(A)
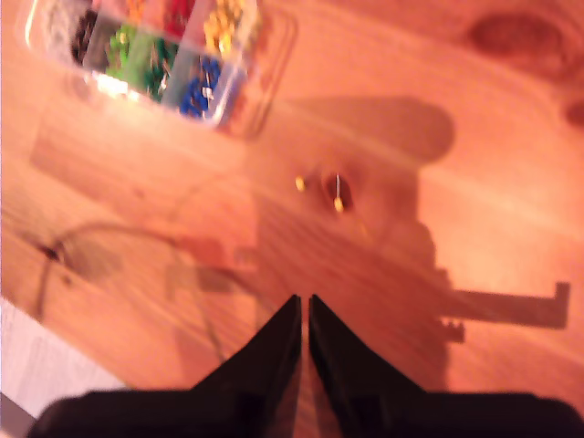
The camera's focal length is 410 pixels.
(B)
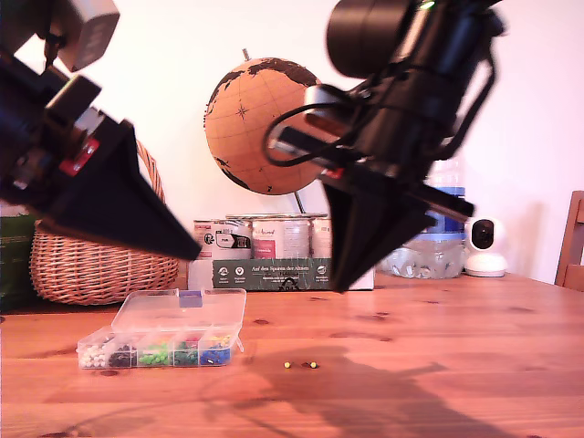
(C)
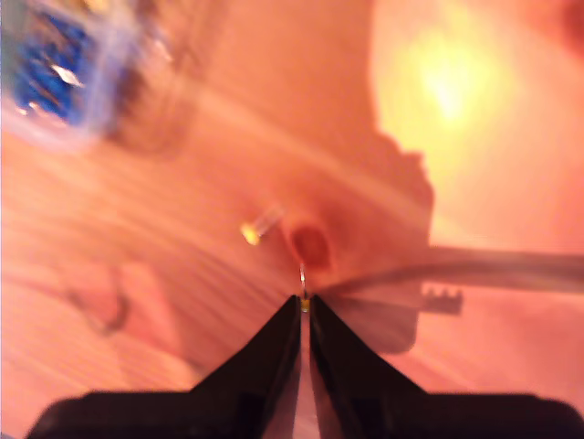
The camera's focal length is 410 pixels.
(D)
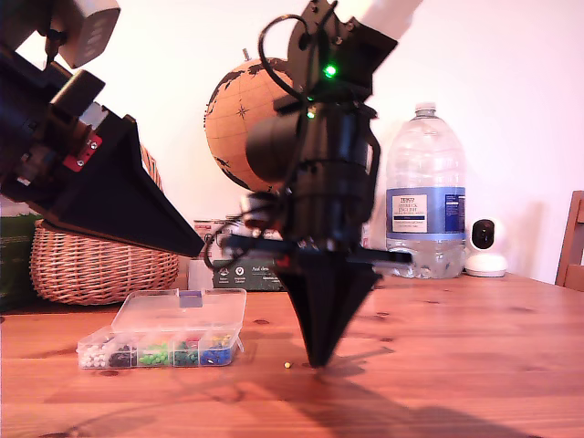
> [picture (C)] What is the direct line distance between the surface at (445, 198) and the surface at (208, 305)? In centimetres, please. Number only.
8.4
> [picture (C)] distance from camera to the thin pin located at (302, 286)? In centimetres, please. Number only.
13.3
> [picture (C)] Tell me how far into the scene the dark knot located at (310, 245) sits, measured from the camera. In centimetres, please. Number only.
12.7
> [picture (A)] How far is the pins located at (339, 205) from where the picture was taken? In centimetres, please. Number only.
19.2
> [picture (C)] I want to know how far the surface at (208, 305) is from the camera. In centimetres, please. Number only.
14.1
